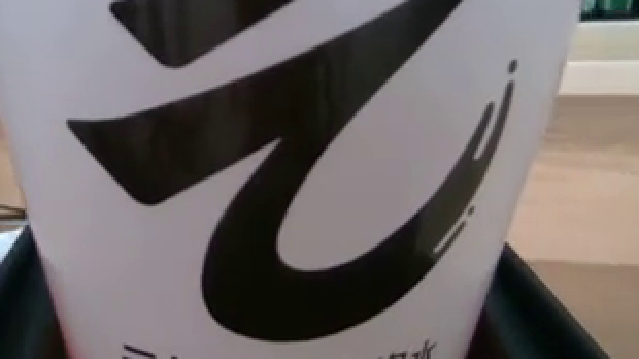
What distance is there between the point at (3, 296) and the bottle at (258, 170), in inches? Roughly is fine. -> Approx. 2 inches
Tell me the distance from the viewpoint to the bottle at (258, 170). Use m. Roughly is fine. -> Approx. 0.06 meters
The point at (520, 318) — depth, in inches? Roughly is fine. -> Approx. 4 inches
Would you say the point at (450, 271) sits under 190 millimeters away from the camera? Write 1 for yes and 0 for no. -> 1
